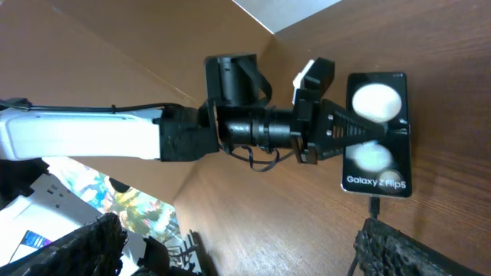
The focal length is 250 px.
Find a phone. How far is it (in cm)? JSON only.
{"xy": [376, 159], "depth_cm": 28.5}
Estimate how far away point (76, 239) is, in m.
0.071
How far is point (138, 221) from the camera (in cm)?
251.9
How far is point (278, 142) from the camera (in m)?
0.307
